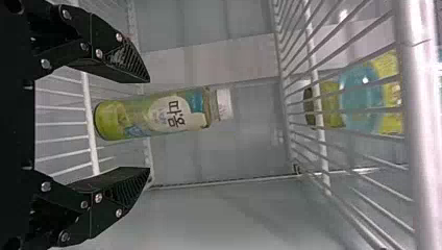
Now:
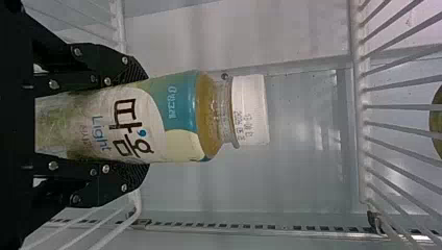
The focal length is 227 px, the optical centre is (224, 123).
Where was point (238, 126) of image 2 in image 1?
[220, 110]
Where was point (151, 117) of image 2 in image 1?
[185, 108]
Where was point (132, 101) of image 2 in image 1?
[177, 101]
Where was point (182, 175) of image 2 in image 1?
[182, 154]
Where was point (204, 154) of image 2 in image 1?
[206, 123]
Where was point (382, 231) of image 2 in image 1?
[299, 173]
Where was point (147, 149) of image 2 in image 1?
[182, 122]
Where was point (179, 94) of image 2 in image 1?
[197, 98]
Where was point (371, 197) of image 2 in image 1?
[296, 157]
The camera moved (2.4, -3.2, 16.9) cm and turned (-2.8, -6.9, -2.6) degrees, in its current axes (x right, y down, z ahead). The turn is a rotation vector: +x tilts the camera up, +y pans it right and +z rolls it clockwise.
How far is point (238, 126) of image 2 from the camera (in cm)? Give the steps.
Same point in image 1: (220, 110)
Lens distortion: small
Corrected for the turn = (220, 110) rotated by (2.8, 6.9, 2.6) degrees = (248, 99)
Shift in y = 99 − 126 = -27 px
Pixels from centre = 99 − 123 = -24 px
Depth = (focal length × move down − pixels from centre × move ahead) / shift = (227 × (-3.2) − (-24) × 16.9) / (-27) = (-726.4 − (-405.6)) / (-27) = -320.8 / (-27) = 11.9 cm
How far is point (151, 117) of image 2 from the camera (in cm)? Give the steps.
Same point in image 1: (185, 108)
Lens distortion: small
Corrected for the turn = (185, 108) rotated by (2.8, 6.9, 2.6) degrees = (214, 96)
Shift in x = 214 − 151 = 63 px
Pixels from centre = 214 − 224 = -10 px
Depth = (focal length × move right − pixels from centre × move ahead) / shift = (227 × 2.4 − (-10) × 16.9) / 63 = (544.8 − (-169)) / 63 = 713.8 / 63 = 11.3 cm
